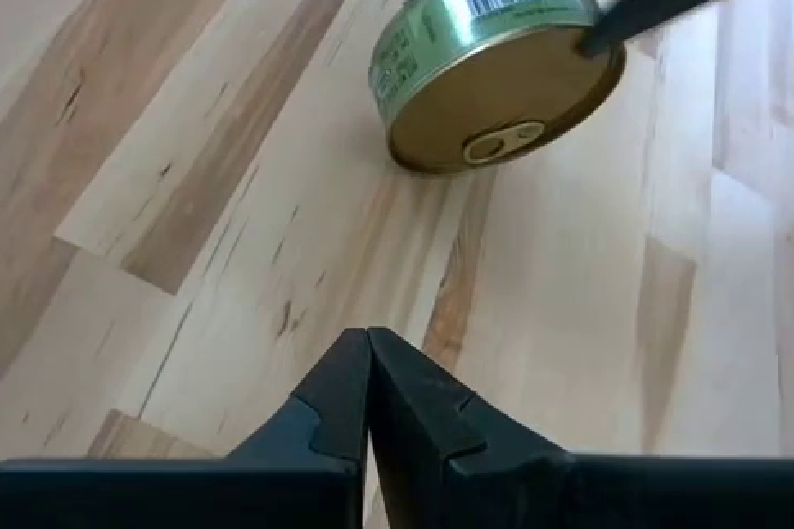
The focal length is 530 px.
- distance from fingertips to the tin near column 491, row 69: 10.9 centimeters
